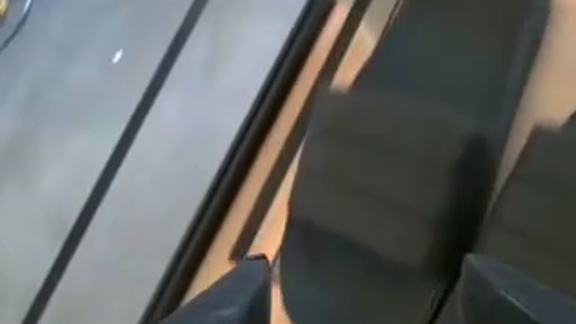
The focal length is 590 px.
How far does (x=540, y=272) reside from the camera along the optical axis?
0.707ft

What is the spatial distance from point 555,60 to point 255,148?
31.7cm

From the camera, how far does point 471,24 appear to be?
1.002 ft

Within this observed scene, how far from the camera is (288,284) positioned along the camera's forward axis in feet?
0.982

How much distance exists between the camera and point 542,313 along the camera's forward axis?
77mm

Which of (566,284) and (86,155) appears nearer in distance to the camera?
(566,284)

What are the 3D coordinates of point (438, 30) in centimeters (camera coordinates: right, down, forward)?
(8.0, -7.0, 31.3)

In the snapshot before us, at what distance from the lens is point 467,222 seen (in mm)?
255

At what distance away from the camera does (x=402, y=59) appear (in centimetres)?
31.4

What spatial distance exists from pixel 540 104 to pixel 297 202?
131mm

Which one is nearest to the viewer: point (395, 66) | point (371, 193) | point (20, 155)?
point (371, 193)

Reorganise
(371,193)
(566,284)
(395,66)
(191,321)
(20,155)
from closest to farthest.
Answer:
(191,321)
(566,284)
(371,193)
(395,66)
(20,155)

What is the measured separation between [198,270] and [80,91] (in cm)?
188.5

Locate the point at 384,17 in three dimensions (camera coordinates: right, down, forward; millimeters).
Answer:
(58, -87, 358)

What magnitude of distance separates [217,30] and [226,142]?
0.461 metres

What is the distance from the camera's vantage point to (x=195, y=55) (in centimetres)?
200.8

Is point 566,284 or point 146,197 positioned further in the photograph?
point 146,197

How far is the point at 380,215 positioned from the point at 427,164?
3.1 cm

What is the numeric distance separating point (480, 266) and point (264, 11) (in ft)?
6.242

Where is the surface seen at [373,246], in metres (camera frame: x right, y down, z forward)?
(0.038, 0.038, 0.259)

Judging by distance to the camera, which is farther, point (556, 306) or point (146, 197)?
point (146, 197)

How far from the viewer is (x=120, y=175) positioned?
194.2cm

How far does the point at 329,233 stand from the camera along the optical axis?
276 mm
